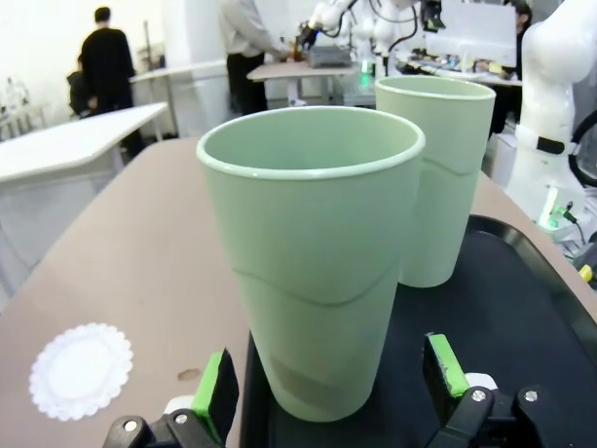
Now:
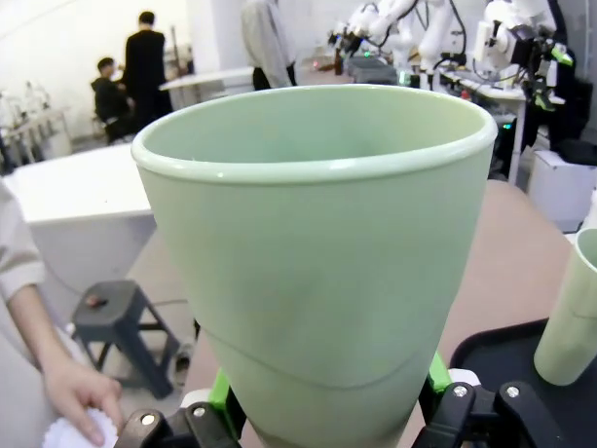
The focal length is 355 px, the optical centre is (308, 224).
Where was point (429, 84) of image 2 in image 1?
[384, 66]
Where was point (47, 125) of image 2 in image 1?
[26, 120]
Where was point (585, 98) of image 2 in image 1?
hidden
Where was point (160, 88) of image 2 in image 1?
[130, 80]
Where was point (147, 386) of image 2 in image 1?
hidden
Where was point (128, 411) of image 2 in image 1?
hidden
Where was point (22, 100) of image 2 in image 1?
[3, 96]
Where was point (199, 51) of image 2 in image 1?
[171, 47]
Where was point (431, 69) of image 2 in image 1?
[386, 52]
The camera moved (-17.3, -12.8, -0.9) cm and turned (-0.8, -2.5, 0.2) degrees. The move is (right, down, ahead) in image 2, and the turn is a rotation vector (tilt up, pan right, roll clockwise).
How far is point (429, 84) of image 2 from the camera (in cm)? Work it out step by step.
Same point in image 1: (384, 66)
Lens distortion: too large to triangulate
Estimated depth ≈ 181.8 cm
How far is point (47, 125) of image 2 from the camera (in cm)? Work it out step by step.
Same point in image 1: (26, 120)
Lens distortion: too large to triangulate
Estimated depth ≈ 393.3 cm
